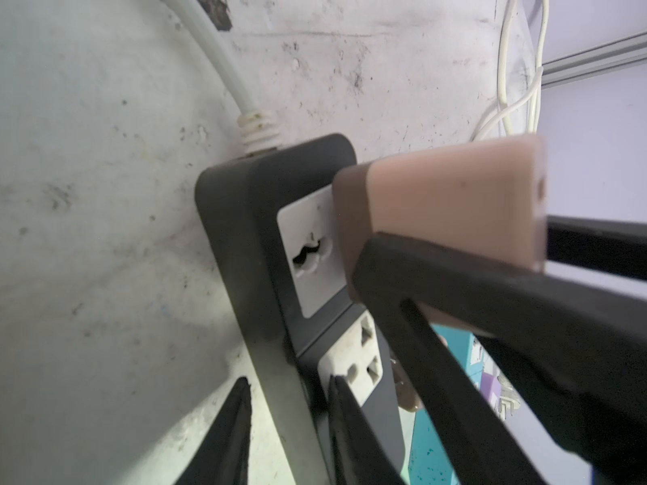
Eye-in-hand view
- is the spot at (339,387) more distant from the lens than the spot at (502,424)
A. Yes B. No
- A
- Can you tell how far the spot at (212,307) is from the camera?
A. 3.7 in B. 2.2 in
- A
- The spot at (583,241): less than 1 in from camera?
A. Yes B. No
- B
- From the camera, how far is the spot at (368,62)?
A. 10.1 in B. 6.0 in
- B
